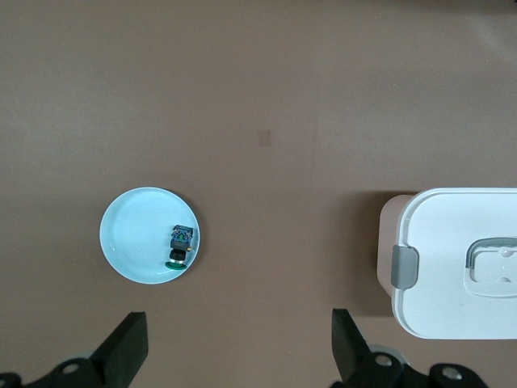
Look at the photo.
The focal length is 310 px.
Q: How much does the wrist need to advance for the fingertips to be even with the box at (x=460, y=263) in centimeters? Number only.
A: 29.5
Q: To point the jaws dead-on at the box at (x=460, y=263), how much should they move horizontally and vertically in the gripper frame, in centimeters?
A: 30.8 to the right / 6.3 down
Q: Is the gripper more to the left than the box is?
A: yes
